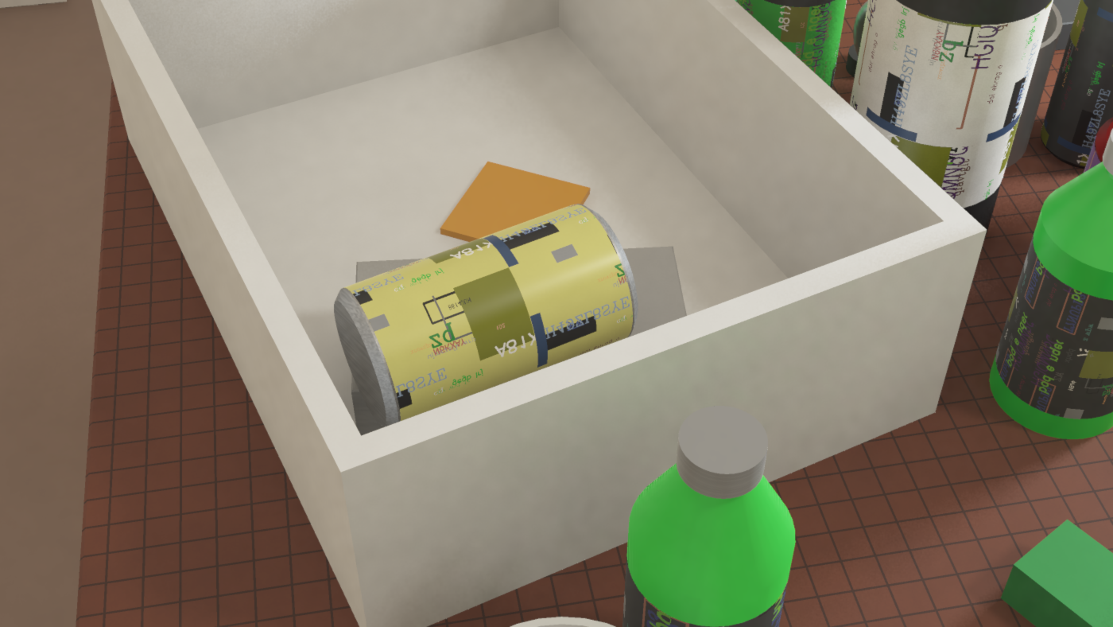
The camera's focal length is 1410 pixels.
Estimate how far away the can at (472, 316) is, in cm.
62.0
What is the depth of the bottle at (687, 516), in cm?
49.6
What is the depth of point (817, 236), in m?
0.72
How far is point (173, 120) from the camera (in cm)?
67.3
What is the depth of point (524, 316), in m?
0.60
